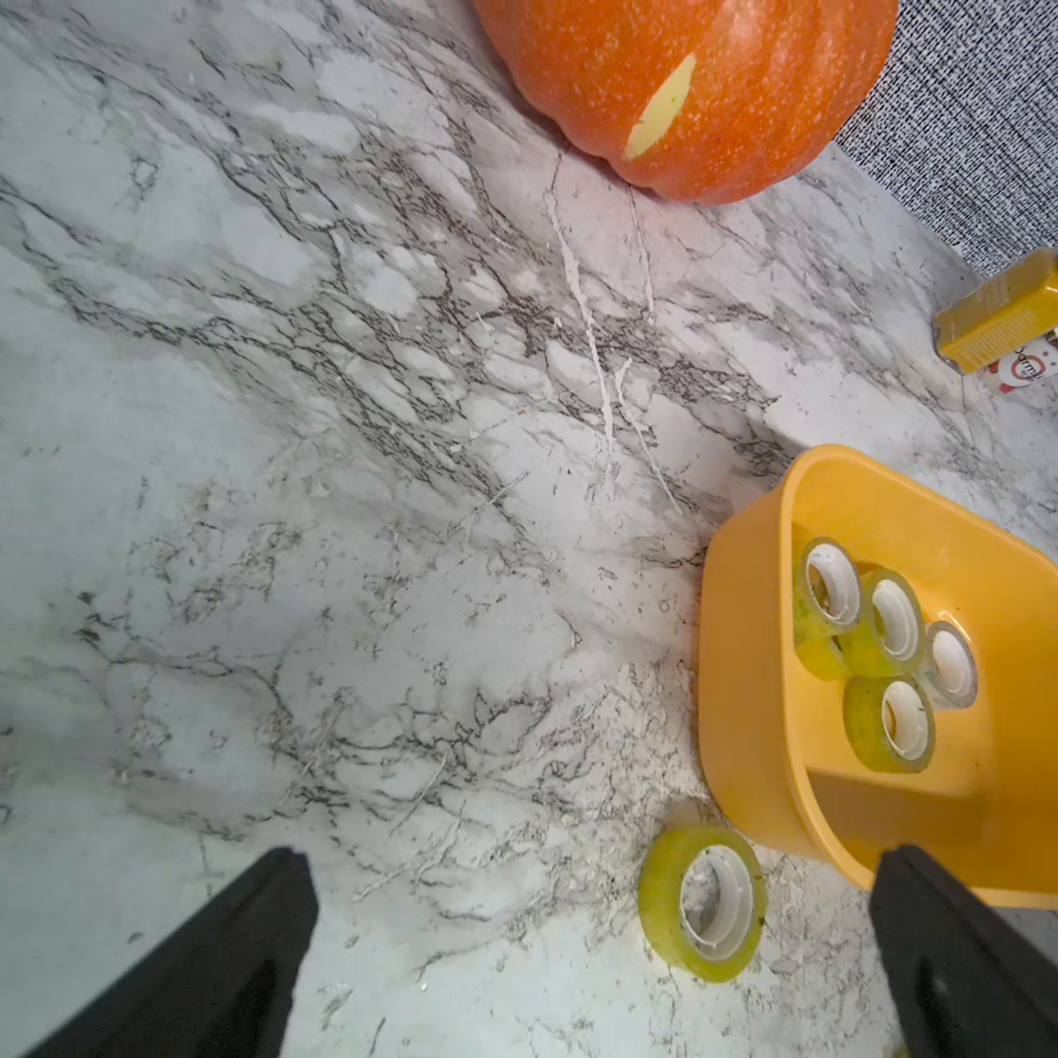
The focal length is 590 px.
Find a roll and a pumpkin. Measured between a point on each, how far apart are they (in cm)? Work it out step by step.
Roll: pixel (702, 879), depth ≈ 22.7 cm
Pumpkin: pixel (708, 93), depth ≈ 24.7 cm
Difference in the image plane ≈ 29.6 cm
Depth difference = 24.7 − 22.7 = 2.0 cm
Straight-line distance = √(difference in the image plane² + depth difference²) = √(29.6² + 2.0²) = 29.7 cm
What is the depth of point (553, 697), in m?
0.220
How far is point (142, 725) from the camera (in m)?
0.159
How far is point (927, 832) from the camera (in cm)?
29.9
